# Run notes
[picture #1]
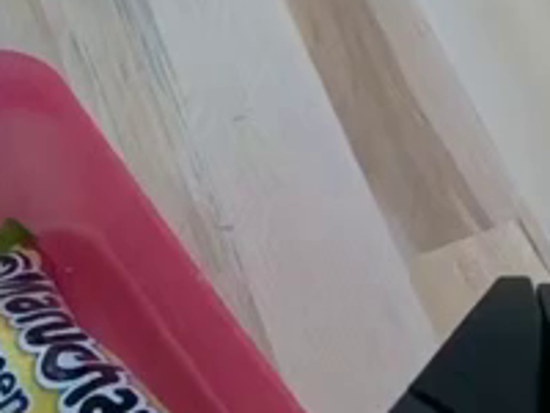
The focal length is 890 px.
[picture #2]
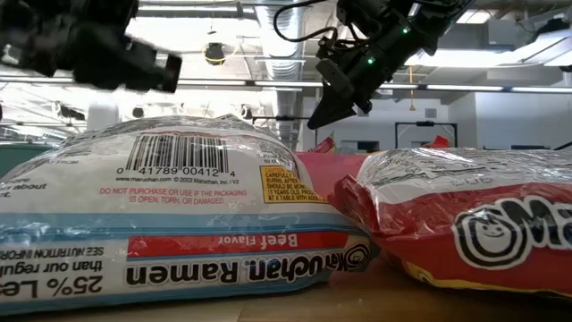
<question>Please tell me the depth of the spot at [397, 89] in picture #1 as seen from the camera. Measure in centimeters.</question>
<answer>Roughly 29.4 cm</answer>
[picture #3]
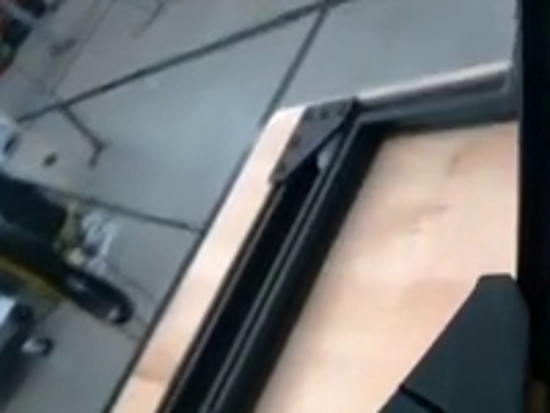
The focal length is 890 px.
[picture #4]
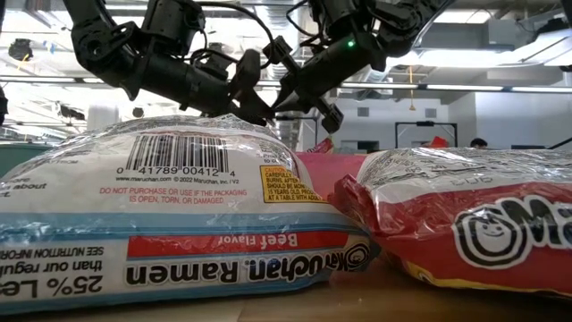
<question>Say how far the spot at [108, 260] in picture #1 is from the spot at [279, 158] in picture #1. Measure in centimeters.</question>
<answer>Roughly 5.9 cm</answer>
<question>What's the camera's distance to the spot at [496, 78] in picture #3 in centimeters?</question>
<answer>Roughly 46.5 cm</answer>
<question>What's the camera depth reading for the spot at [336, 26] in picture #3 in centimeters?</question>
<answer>Roughly 316.6 cm</answer>
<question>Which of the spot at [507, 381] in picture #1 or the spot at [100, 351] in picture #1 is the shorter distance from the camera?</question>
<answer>The spot at [507, 381] in picture #1</answer>
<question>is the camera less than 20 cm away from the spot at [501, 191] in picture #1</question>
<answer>No</answer>
